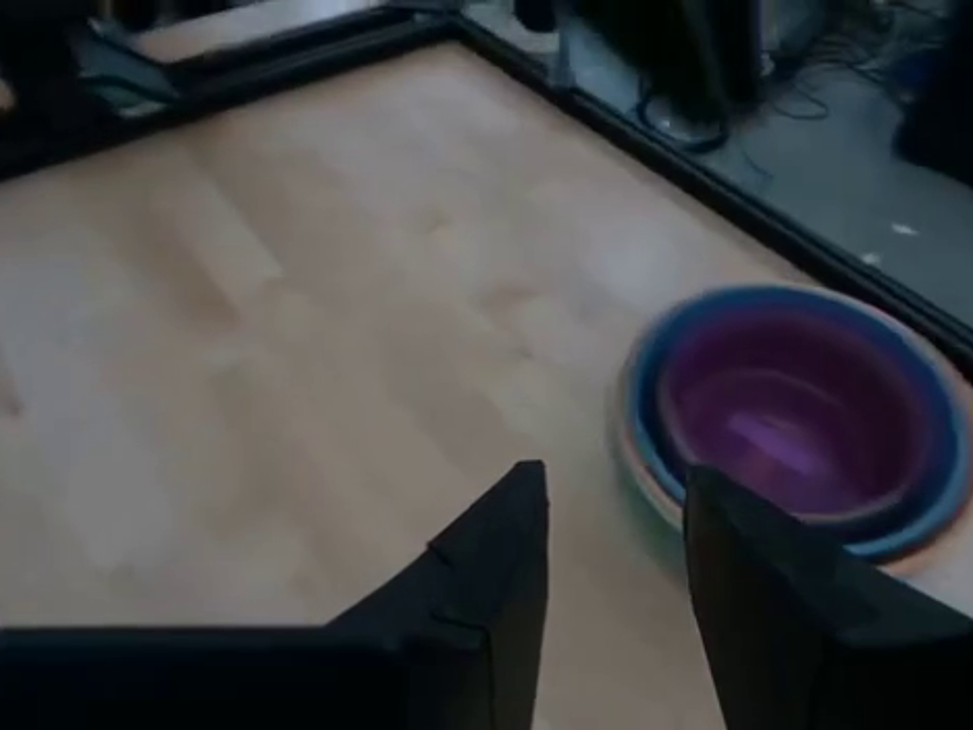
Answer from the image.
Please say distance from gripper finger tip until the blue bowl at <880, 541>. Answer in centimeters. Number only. 23.1
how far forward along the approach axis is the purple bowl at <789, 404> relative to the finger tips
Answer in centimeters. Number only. 25.2
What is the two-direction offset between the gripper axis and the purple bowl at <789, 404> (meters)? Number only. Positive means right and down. +0.127, +0.091
